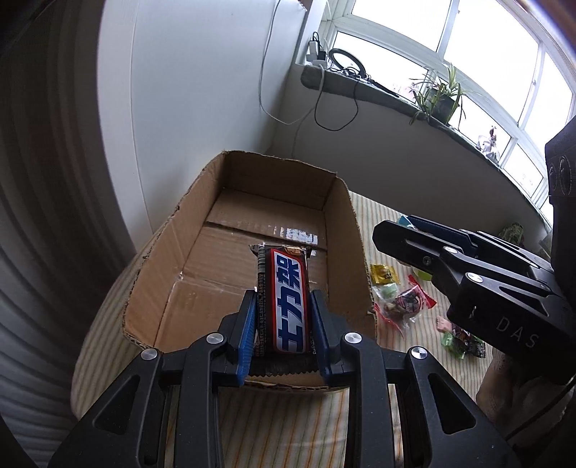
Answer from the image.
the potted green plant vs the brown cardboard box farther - The potted green plant
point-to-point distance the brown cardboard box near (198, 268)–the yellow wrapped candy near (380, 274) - 210 millimeters
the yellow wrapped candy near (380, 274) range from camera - 254 millimeters
